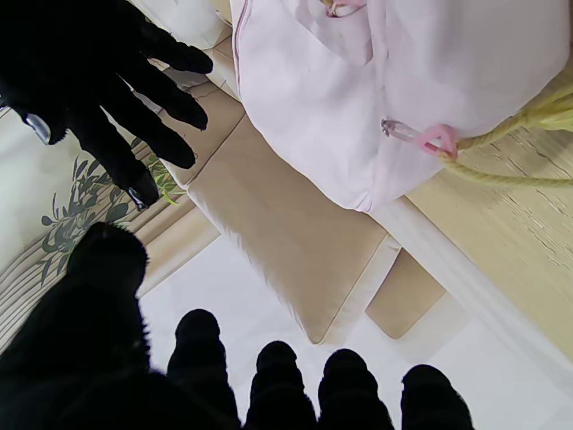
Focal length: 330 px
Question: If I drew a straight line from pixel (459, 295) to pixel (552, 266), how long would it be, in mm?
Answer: About 197 millimetres, straight-line.

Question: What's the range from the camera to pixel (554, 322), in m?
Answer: It's 0.387 metres away.

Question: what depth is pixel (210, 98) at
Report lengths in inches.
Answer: Depth: 27.5 inches.

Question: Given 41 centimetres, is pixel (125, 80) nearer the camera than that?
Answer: yes

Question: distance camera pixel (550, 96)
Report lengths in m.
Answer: It's roughly 0.173 metres from the lens.

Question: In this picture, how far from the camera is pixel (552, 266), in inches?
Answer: Its depth is about 11.8 inches.

